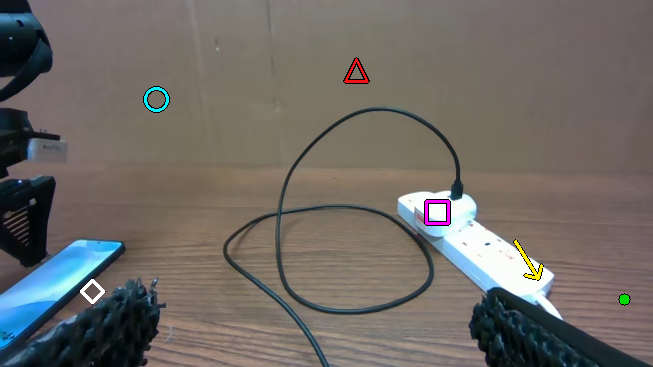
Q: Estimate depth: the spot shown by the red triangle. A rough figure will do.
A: Roughly 56 centimetres.
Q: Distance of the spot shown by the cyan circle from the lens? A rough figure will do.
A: Roughly 63 centimetres.
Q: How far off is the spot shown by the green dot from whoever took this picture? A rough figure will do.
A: Roughly 32 centimetres.
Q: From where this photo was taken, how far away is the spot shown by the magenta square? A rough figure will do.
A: Roughly 38 centimetres.
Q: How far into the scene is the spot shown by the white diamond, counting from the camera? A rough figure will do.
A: Roughly 36 centimetres.
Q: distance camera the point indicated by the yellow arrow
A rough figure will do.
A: Roughly 31 centimetres.
